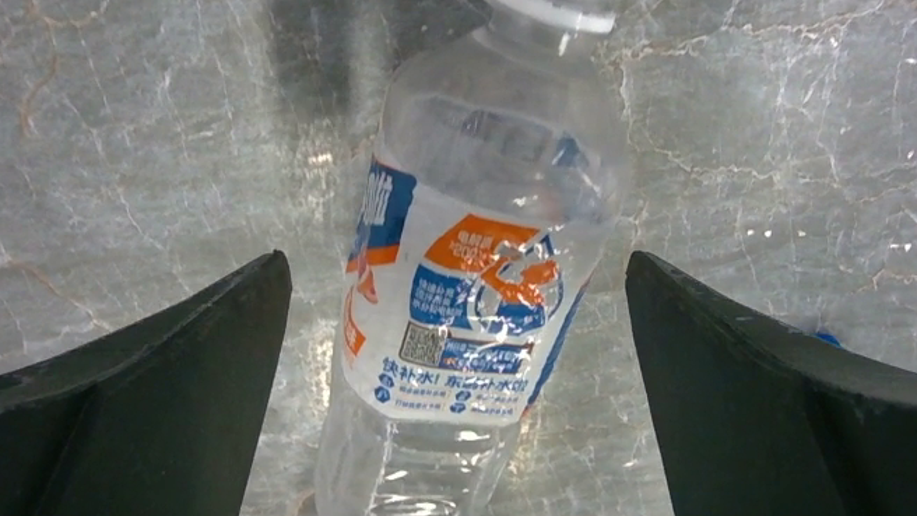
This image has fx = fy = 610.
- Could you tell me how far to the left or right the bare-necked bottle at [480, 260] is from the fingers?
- right: 0.5 centimetres
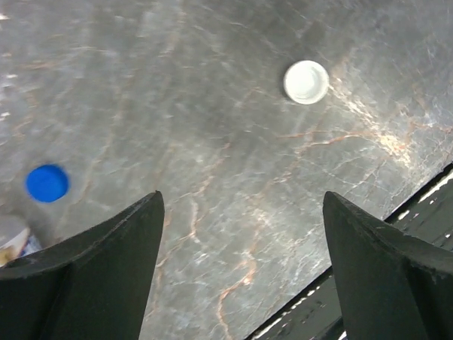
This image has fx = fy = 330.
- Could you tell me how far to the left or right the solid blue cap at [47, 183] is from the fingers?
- left: 15.8 centimetres
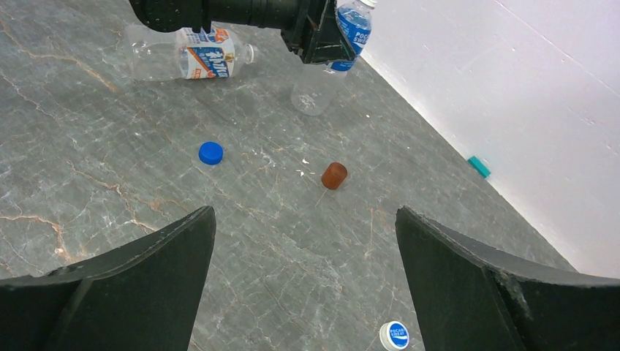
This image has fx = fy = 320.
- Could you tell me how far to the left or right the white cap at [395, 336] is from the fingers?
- right: 9.8 centimetres
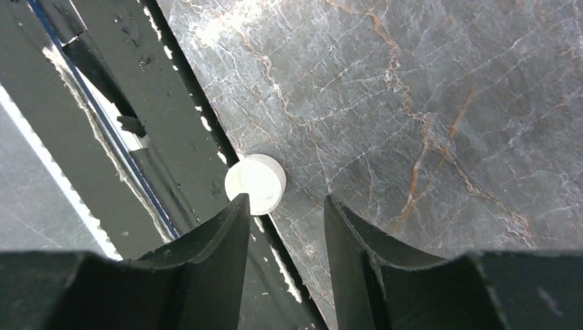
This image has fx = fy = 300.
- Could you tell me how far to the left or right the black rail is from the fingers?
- left: 8.9 centimetres
